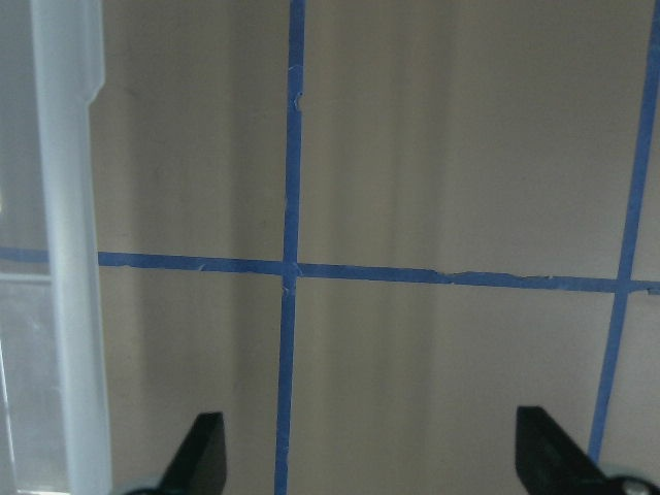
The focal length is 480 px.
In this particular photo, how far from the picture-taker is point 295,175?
12.74 inches

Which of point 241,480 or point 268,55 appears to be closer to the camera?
point 268,55

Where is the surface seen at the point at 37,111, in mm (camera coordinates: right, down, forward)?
(-194, -89, 314)

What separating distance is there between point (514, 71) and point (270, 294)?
22.1cm

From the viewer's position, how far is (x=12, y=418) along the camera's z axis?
1.179 ft

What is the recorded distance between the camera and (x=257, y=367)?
0.35 m

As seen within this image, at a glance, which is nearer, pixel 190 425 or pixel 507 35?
pixel 507 35

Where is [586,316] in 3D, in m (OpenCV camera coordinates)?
(0.182, 0.049, 0.344)

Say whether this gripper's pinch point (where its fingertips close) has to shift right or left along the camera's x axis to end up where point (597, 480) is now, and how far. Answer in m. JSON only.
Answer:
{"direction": "right", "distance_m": 0.048}

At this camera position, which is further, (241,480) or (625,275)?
(241,480)

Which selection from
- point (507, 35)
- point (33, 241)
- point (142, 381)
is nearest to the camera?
point (507, 35)

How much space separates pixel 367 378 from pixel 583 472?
250mm

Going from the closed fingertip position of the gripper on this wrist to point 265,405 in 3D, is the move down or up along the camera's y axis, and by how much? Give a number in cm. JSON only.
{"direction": "down", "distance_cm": 6.0}

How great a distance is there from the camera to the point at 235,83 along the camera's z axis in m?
0.31

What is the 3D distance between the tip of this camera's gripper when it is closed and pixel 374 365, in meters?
0.20

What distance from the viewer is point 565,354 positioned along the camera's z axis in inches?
13.78

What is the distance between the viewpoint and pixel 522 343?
34.8 centimetres

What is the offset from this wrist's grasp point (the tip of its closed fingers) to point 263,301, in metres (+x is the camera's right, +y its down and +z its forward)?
(-0.061, -0.019, 0.181)

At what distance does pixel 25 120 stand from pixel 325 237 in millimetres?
213

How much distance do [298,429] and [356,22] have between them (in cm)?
28.9

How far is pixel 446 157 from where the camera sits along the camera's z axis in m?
0.32

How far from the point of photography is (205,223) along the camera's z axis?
1.083 ft

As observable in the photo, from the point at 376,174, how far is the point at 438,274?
3.26 inches

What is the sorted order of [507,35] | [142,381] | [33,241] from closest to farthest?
[507,35] < [33,241] < [142,381]

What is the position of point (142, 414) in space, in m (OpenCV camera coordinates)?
(-0.142, 0.125, 0.359)

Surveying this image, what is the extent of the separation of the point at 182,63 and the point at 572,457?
0.30 metres

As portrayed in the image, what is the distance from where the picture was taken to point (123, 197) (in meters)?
0.33
